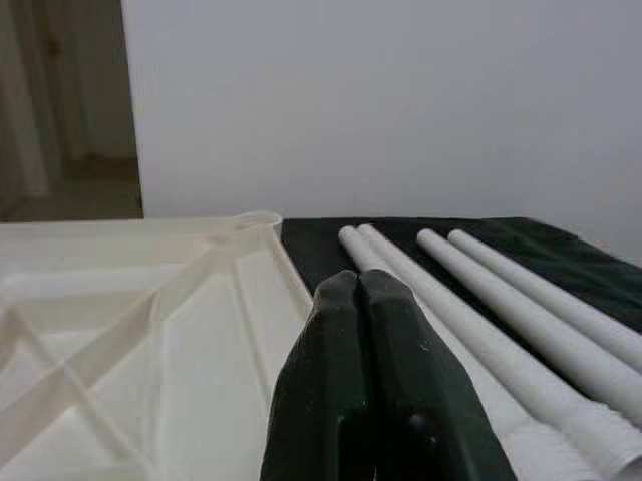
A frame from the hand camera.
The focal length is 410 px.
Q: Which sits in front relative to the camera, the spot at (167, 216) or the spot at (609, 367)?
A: the spot at (609, 367)
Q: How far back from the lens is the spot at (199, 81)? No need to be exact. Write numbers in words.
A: forty-eight centimetres
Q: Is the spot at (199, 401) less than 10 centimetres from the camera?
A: nope
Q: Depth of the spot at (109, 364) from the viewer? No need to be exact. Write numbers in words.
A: twenty-eight centimetres
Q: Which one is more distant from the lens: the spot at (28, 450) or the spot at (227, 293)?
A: the spot at (227, 293)
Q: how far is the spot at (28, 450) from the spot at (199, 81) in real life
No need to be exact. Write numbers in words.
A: forty centimetres
